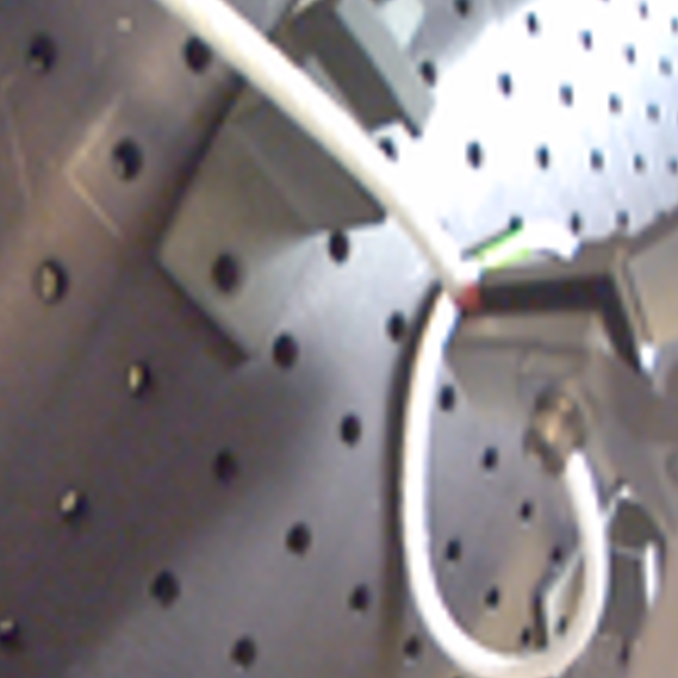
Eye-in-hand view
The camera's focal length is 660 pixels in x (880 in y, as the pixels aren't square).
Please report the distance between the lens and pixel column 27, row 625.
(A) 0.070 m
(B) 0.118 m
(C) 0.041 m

(B) 0.118 m

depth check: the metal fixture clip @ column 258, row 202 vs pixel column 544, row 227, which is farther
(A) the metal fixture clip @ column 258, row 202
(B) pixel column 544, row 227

(B) pixel column 544, row 227

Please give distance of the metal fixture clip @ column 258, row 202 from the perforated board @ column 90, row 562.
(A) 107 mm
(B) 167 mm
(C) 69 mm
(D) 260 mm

(C) 69 mm

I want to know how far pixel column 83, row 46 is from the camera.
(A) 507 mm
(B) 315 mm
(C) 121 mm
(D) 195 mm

(C) 121 mm

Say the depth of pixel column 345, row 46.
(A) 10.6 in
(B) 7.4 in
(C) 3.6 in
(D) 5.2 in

(D) 5.2 in

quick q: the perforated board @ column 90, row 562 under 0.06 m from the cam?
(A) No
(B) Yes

(A) No

